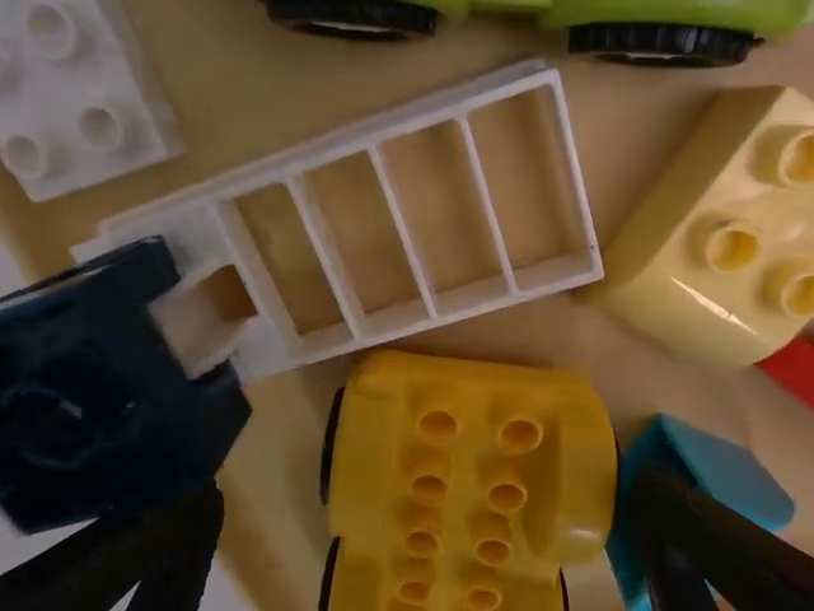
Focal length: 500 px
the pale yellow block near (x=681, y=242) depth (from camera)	0.085 metres
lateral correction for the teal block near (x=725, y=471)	right
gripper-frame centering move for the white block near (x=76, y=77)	0.063 metres left, then 0.071 metres up
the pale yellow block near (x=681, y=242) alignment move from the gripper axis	0.045 metres right, then 0.046 metres up
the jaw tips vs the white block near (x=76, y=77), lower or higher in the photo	lower
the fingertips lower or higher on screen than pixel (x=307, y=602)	higher
